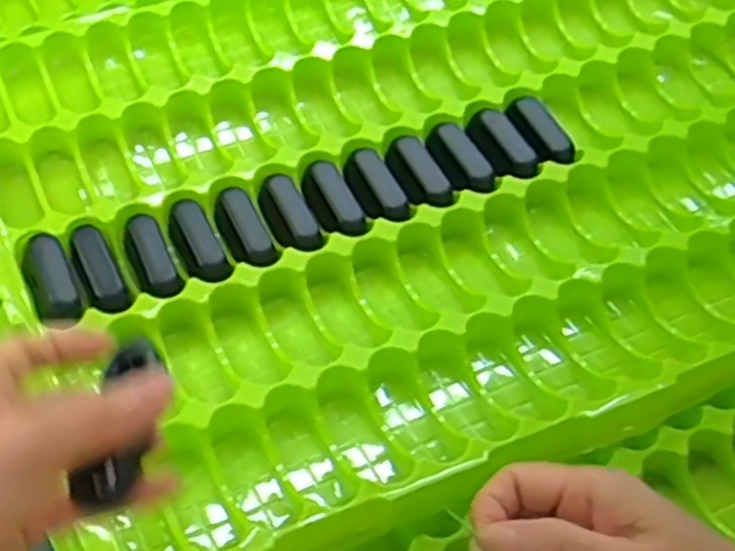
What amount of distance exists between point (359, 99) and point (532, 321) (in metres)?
0.20

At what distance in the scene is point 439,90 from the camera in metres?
0.59

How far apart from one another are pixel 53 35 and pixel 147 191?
5.08 inches

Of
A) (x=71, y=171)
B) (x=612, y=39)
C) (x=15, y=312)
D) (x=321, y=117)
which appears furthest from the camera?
(x=612, y=39)

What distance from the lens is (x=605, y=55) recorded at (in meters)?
0.60

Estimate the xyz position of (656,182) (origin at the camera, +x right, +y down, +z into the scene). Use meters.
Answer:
(0.181, -0.059, 0.569)

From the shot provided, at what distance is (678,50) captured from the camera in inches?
24.69

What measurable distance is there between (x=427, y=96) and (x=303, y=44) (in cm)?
9.9

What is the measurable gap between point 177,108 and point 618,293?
0.30 m

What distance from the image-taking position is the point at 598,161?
552 millimetres

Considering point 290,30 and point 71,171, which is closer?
point 71,171

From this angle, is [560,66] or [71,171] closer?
[71,171]

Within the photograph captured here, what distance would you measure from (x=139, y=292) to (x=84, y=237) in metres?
0.05

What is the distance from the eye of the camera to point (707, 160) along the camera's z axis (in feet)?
1.92

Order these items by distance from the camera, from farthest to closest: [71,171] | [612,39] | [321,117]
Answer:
[612,39]
[321,117]
[71,171]

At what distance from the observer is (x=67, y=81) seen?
0.53 m

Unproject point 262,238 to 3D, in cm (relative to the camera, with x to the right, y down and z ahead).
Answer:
(-6.6, -2.2, 47.7)

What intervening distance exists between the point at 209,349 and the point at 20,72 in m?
0.24

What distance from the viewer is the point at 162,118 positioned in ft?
1.70

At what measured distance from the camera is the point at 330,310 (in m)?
0.48

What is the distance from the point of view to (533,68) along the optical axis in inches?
23.65

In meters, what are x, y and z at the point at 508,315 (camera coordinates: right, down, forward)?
(0.074, 0.024, 0.465)

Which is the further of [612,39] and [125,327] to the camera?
[612,39]
